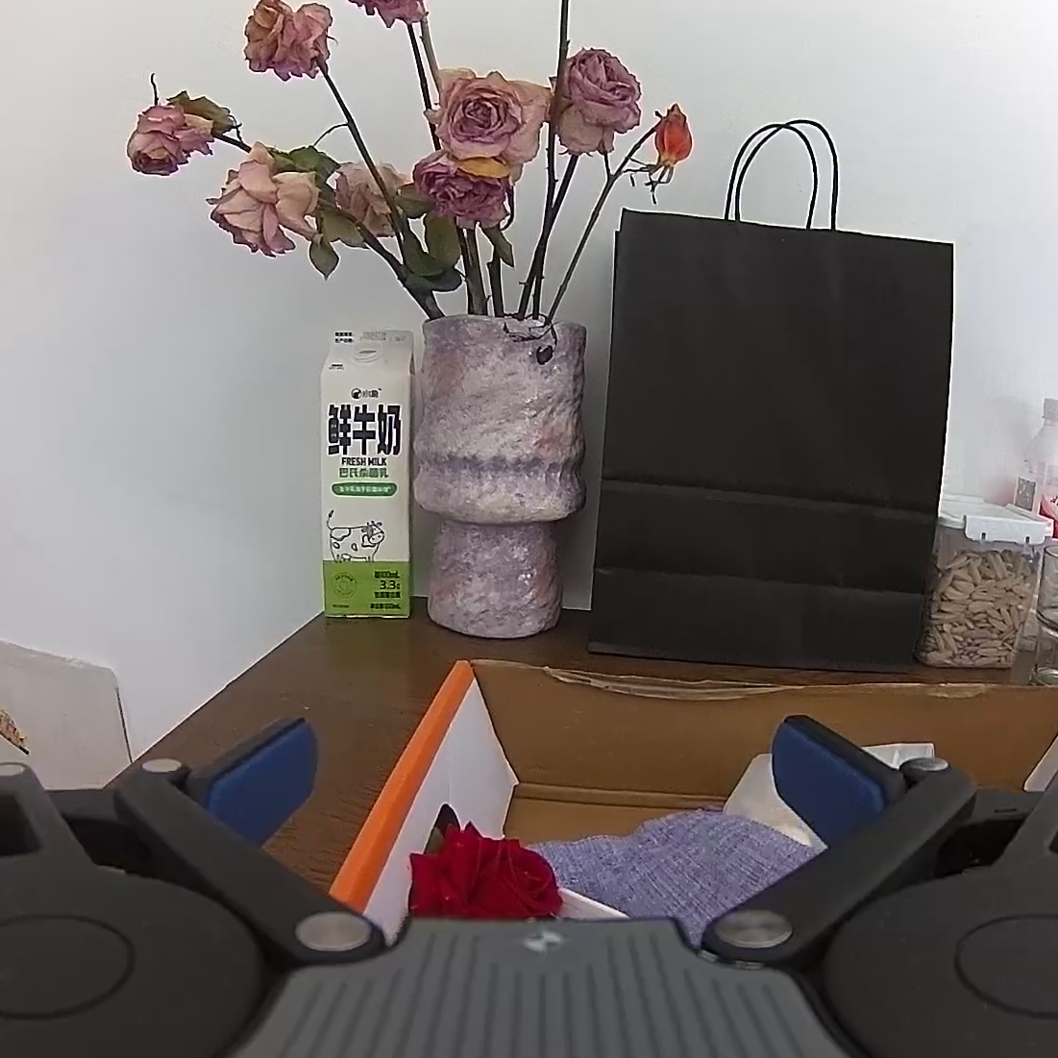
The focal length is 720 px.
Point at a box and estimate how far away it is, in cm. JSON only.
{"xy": [367, 377], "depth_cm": 54.1}
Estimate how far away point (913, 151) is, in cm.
51.5
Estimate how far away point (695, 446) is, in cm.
50.2
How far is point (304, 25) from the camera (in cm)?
37.8
